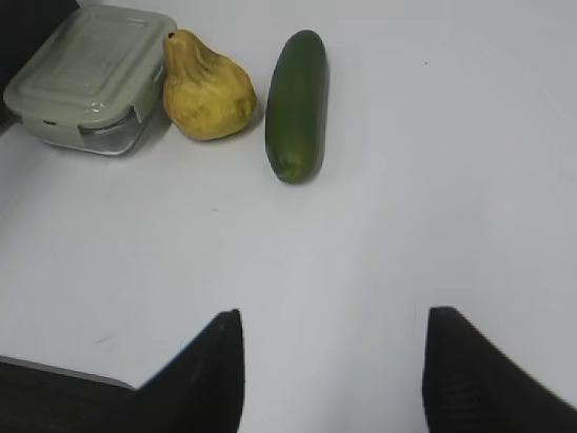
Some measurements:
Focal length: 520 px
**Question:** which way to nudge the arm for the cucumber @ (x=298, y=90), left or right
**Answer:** Left.

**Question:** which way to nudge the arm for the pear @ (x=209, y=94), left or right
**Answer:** Left.

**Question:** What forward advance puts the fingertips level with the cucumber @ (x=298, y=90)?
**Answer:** 14 in.

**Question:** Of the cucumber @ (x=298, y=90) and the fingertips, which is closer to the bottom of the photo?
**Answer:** The fingertips.

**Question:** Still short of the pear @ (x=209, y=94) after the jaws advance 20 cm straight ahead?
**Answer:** Yes.

